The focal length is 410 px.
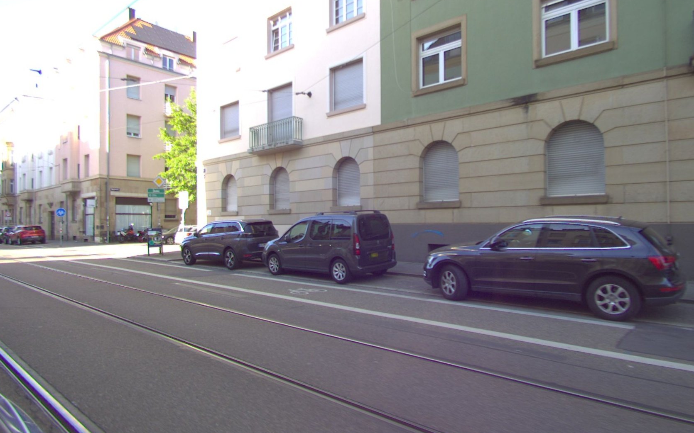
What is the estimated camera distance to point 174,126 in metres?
32.1

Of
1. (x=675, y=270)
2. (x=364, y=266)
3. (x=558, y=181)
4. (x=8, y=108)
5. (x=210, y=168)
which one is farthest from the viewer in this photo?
(x=8, y=108)

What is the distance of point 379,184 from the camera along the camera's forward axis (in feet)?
47.9

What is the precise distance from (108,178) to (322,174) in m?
24.6

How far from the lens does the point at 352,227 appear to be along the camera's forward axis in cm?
1040

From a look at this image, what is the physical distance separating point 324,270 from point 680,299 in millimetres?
7348

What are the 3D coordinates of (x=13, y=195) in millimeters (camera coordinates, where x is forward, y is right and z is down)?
(52013, -41722, -2535)

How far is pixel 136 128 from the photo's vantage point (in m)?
35.2

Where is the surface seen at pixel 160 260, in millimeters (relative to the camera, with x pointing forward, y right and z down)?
(17565, -7876, 1821)

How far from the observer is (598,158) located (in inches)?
412

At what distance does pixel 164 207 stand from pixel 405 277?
103 feet

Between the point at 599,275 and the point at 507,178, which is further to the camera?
the point at 507,178

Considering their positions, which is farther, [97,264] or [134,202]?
[134,202]

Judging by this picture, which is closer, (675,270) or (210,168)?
(675,270)

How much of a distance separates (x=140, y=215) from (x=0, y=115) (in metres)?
42.9

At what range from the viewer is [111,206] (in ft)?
110

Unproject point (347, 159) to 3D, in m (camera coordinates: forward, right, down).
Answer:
(16.03, 0.03, -2.15)

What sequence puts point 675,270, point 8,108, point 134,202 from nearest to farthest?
1. point 675,270
2. point 134,202
3. point 8,108

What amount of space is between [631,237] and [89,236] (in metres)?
38.7

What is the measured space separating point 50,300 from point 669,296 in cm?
1074

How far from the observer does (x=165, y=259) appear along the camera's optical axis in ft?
57.3

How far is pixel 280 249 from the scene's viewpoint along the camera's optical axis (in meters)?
12.2

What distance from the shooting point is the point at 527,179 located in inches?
445
